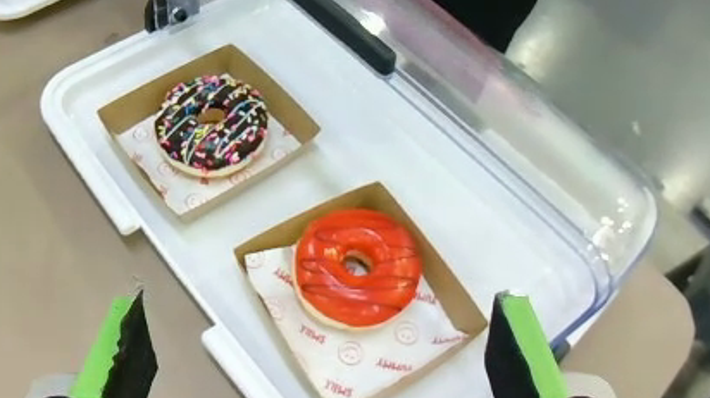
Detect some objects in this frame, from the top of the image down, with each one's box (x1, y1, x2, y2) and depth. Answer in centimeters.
- brown cardboard food box: [98, 45, 321, 219], 51.7 cm
- chocolate sprinkle donut: [155, 74, 269, 176], 50.2 cm
- red frosted donut: [293, 208, 422, 329], 44.2 cm

